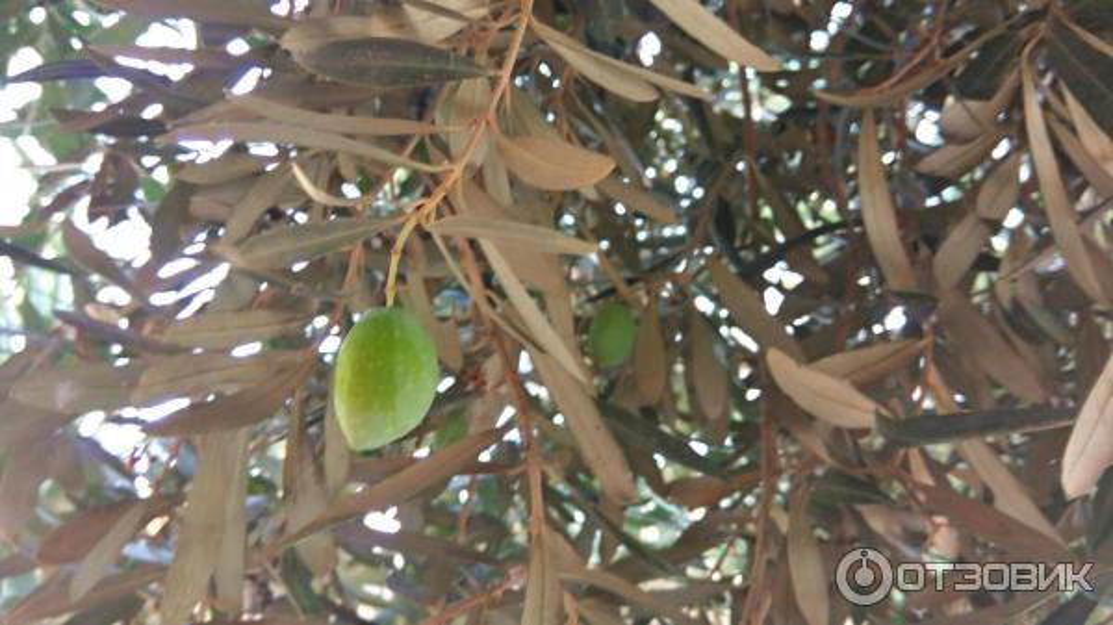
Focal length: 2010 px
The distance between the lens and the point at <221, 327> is 40.0 cm.
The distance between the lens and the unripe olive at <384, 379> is 37.5 cm.
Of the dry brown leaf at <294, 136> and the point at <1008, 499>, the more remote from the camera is the point at <1008, 499>.
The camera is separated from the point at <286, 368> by 40.9 cm.
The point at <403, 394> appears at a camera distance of 37.9 cm.
